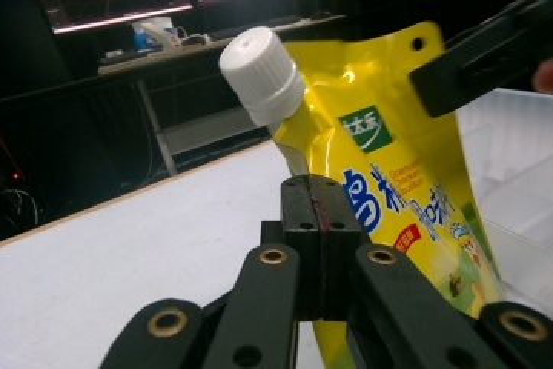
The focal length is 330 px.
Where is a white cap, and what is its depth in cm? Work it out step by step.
Pixel: (260, 73)
Edges: (236, 93), (291, 59)
Size in pixels = √((291 - 236)² + (93 - 59)²) = 65 px
Physical size ≈ 1.8 cm
Depth = focal length · physical size / size in pixels = 330 · 1.8 / 65 = 9.1 cm
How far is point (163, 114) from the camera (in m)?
1.630
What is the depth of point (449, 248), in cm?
13.0
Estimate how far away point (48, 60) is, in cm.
133.9
